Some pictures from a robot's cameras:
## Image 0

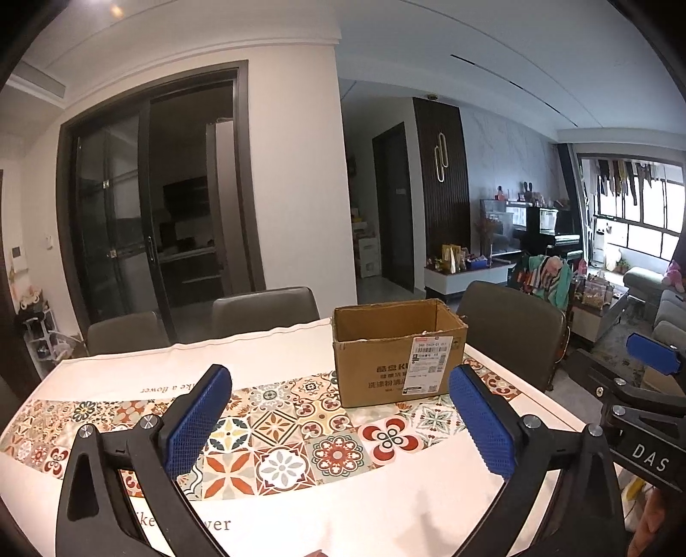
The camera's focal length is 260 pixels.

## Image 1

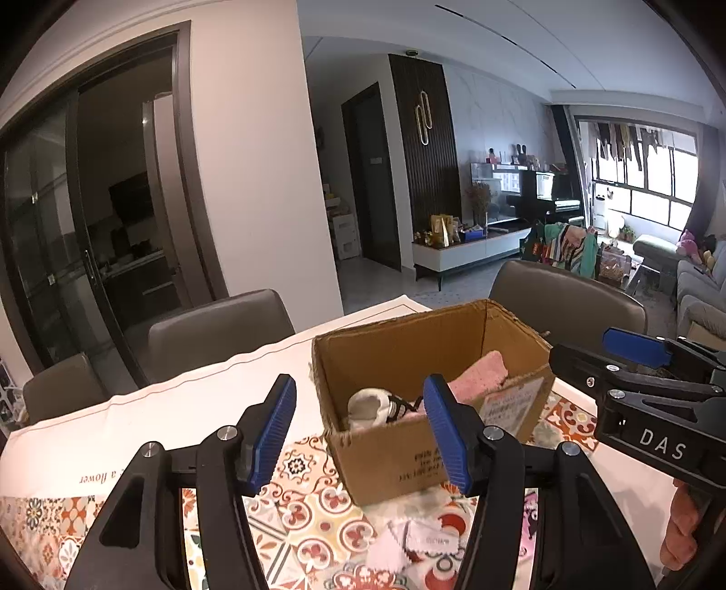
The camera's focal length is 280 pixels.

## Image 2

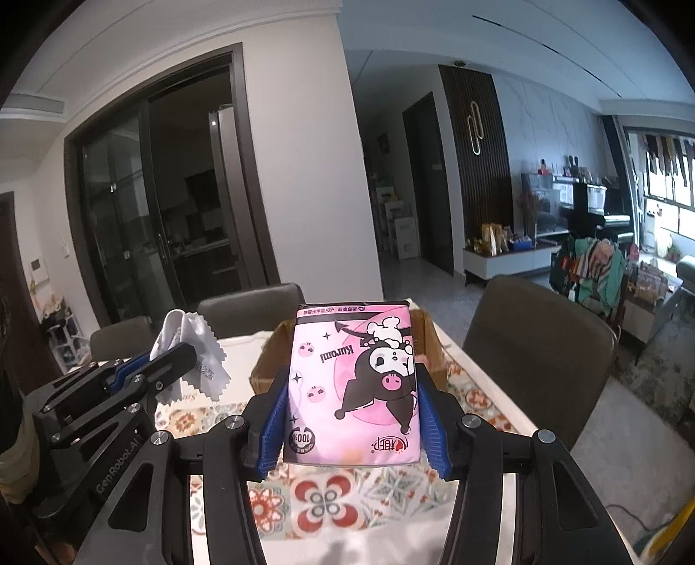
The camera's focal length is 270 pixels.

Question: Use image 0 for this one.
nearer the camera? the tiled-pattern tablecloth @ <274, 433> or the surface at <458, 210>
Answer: Closer: the tiled-pattern tablecloth @ <274, 433>

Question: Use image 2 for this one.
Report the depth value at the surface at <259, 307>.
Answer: Approximately 2.5ft.

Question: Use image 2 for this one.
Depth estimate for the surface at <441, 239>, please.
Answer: It's 9.8ft away.

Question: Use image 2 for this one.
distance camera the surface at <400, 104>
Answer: 9.0ft, roughly.

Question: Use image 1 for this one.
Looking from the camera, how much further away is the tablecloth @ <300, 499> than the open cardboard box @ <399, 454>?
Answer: 0.2ft more distance.

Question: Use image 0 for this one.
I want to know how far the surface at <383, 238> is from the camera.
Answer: That's 12.2ft.

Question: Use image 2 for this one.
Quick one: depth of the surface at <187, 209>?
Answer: Maybe 10.1ft.

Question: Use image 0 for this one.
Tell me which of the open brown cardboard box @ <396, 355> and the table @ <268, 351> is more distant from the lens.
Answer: The table is the farther one.

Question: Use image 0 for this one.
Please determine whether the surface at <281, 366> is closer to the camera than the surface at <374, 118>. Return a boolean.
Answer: true

